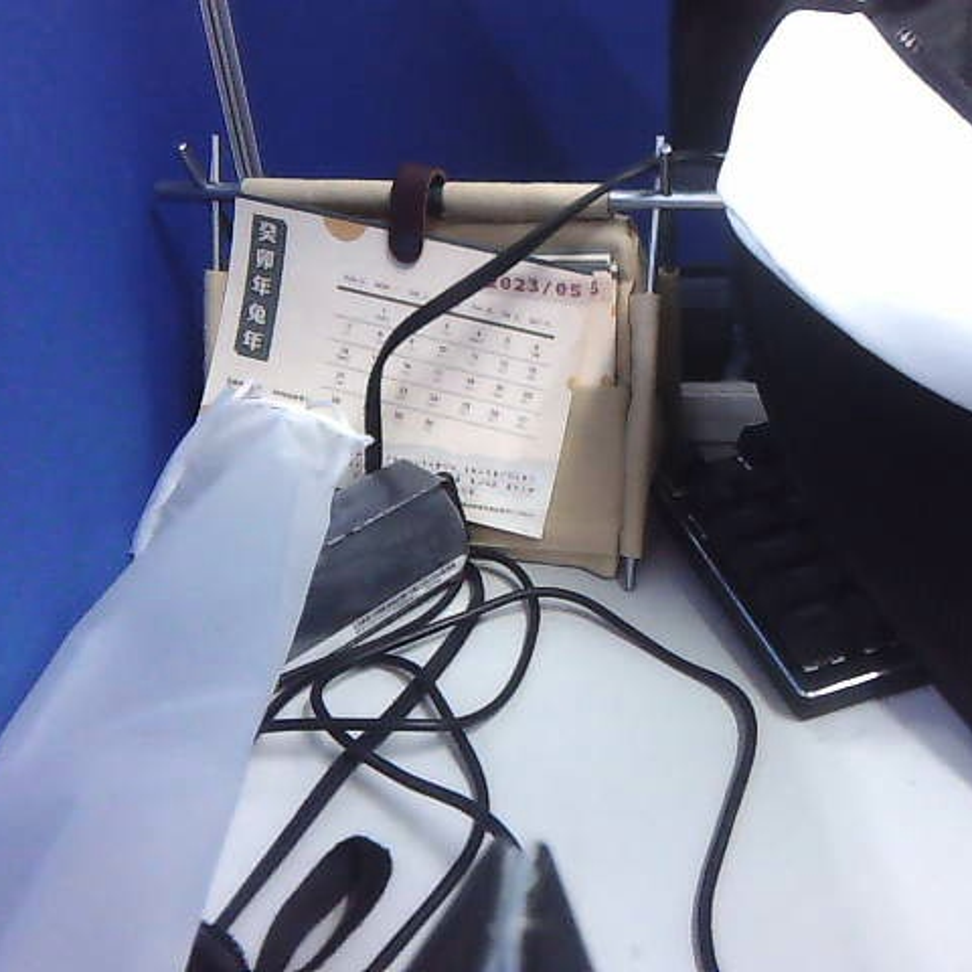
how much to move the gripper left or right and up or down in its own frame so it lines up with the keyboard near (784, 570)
To line the gripper up with the keyboard near (784, 570) in its own frame, it should move 7.5 centimeters to the right and 12.1 centimeters down.

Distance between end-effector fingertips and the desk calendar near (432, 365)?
It measures 32.4 centimeters.

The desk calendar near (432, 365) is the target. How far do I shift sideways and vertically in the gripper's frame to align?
Move 7.0 centimeters to the left and 6.7 centimeters down.

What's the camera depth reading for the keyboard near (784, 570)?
Estimated at 35.5 centimeters.

